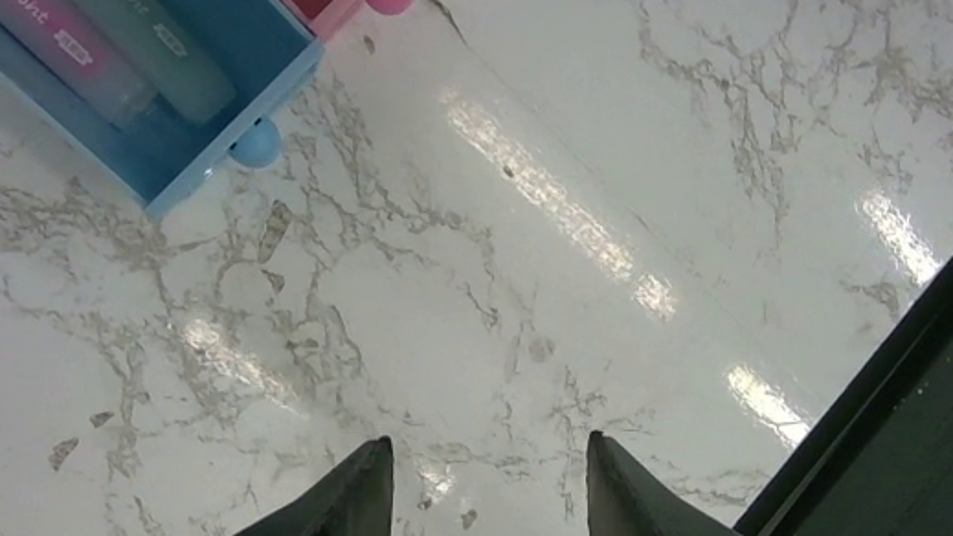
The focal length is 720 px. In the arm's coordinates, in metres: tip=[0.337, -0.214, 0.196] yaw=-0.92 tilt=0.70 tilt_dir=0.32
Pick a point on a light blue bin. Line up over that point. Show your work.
Light blue bin: at (224, 8)
Going straight down, the gripper lands at: (381, 313)
Error right in the picture ≈ -0.054 m
Error up in the picture ≈ 0.111 m
Picture right, in the arm's axes = (cos(yaw), sin(yaw)) = (cos(-0.92), sin(-0.92)) = (0.606, -0.796)
Picture up, in the arm's axes = (-sin(yaw), cos(yaw)) = (0.796, 0.606)
Move = error right × picture right + error up × picture up = -0.054 × (0.606, -0.796) + 0.111 × (0.796, 0.606) = (0.056, 0.110) m
Goal = tip + move = (0.337, -0.214) + (0.056, 0.110) = (0.393, -0.104) m
Length of the move = √(0.056² + 0.110²) = 0.123 m
Already lined up (within 0.02 m)? 0.123 ≥ 0.02, so no
